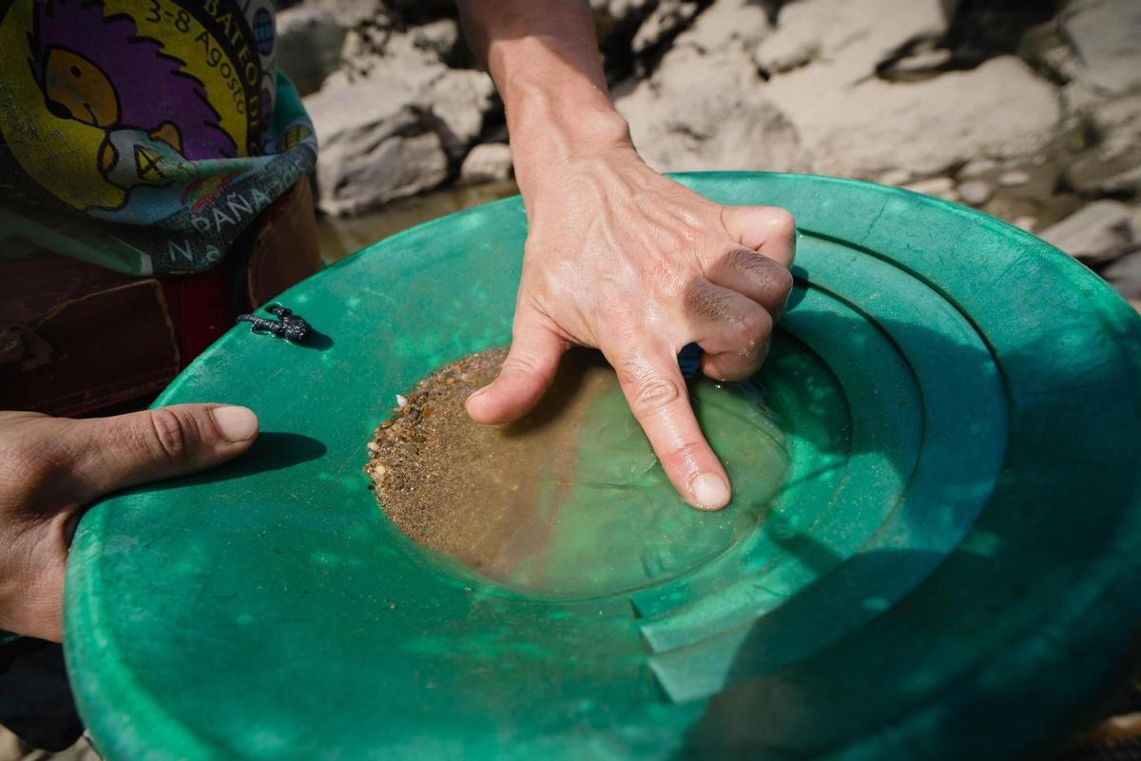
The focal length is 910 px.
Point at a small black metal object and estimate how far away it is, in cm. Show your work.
Location: (279, 325)
Edge pixels: (238, 316), (309, 330)
Size in the image = √((309 - 238)² + (330 - 316)²) = 72 px
Physical size ≈ 3.2 cm
Depth = focal length × physical size / size in the image = 910 × 3.2 / 72 = 40.4 cm
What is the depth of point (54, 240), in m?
0.369
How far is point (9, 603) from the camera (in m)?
0.328
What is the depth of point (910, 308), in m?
0.362
